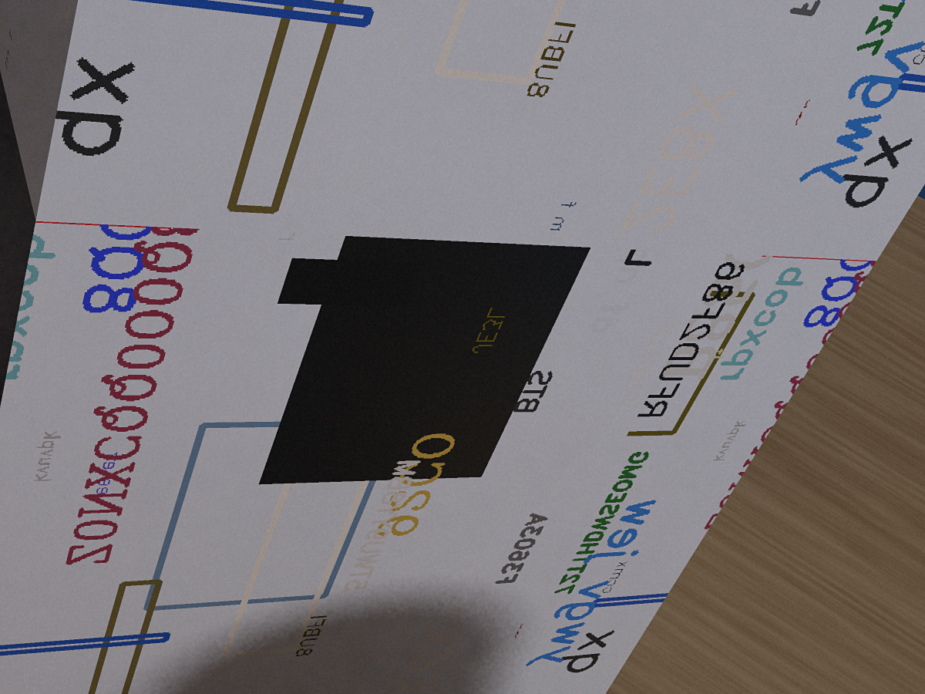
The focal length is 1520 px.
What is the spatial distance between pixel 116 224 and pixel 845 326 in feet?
1.35

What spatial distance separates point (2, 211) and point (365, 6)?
2.63 inches

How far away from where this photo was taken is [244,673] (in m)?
0.30

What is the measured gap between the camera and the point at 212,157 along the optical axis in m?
0.21

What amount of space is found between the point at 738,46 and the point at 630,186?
0.03 meters

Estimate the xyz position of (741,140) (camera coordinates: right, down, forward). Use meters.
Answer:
(0.044, -0.033, 0.241)

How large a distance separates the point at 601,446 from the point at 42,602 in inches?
4.11

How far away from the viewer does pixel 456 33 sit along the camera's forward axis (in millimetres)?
208

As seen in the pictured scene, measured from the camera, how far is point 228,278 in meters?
0.23

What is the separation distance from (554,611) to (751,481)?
0.18 meters

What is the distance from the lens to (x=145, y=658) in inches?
11.13

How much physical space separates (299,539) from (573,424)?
0.05 meters

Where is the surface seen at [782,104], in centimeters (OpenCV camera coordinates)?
(5.0, -3.8, 23.9)

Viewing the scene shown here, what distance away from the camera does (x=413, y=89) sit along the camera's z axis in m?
0.21

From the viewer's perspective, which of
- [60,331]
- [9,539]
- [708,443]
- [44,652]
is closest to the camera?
[60,331]

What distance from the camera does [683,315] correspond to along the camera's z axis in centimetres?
26.7

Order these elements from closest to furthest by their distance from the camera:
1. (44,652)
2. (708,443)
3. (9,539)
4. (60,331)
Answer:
1. (60,331)
2. (9,539)
3. (44,652)
4. (708,443)

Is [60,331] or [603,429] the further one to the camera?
[603,429]

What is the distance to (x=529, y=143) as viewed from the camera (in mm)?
226

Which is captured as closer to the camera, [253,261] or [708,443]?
[253,261]

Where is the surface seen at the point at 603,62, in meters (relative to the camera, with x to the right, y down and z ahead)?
(0.020, -0.041, 0.220)

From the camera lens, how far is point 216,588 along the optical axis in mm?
275

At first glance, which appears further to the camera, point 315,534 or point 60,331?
point 315,534
